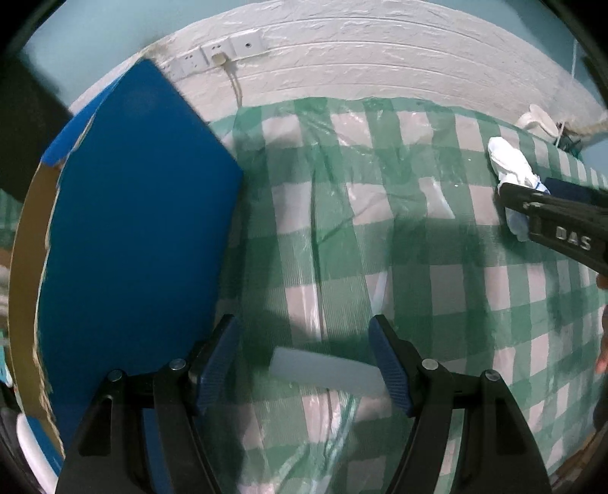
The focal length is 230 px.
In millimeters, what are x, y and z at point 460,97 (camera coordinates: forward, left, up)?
(474, -495, 500)

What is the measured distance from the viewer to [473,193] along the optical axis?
153mm

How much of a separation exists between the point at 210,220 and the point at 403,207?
0.130m

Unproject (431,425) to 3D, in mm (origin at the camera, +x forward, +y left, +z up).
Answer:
(45, -36, -47)

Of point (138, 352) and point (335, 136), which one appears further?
point (335, 136)

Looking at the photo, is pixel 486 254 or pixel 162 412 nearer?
pixel 162 412

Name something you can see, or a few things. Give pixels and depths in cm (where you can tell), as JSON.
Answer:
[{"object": "bag", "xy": [509, 163]}, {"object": "green checked tablecloth", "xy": [437, 289], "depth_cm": 14.3}, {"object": "white foam roll", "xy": [327, 371], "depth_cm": 12.5}]

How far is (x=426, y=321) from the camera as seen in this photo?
13.9 cm

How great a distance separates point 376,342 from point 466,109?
9.10 inches

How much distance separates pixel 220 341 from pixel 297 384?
0.064 m

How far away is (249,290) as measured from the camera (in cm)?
14.1

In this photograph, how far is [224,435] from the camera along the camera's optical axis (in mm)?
119

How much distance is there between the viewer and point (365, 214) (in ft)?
0.511

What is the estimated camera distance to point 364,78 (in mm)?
506

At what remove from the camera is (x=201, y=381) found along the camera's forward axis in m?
0.066

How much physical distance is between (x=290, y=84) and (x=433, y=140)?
58.4 centimetres

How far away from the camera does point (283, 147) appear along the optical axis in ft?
0.543

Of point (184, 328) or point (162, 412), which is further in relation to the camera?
point (184, 328)
